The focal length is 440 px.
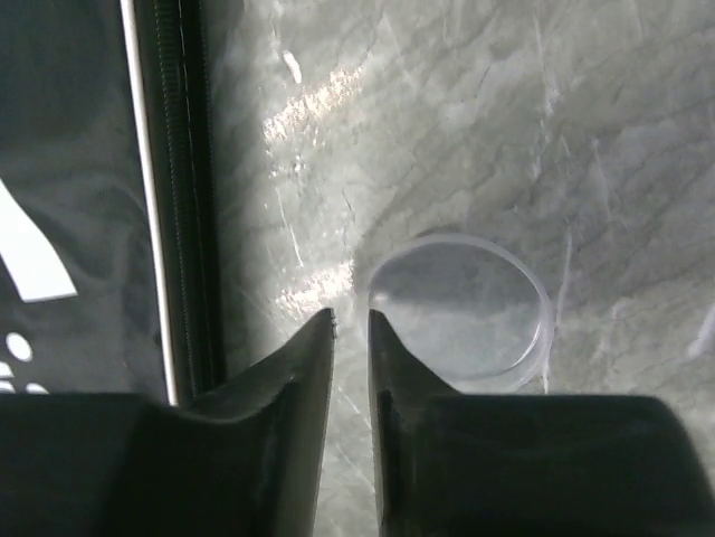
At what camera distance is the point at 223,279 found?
17.7 centimetres

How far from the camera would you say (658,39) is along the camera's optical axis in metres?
0.108

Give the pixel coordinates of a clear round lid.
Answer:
(469, 308)

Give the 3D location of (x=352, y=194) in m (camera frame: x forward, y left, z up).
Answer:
(0.147, 0.005, 0.024)

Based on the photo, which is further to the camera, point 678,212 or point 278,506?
point 678,212

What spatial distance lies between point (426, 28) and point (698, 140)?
78mm

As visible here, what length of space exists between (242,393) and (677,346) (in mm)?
137

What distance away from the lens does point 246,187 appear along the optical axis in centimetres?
15.6

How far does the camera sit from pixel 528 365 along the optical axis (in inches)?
6.21

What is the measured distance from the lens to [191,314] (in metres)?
0.153

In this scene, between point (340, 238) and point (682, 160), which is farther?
point (340, 238)

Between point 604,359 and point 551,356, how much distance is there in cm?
1.7

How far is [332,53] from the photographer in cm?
12.9

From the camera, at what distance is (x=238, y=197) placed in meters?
0.159

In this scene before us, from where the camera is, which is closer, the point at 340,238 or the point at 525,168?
the point at 525,168

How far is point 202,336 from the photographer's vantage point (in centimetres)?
16.2

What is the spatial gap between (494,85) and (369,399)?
0.127 meters

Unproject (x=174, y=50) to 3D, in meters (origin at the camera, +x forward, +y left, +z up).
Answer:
(0.121, 0.053, 0.060)
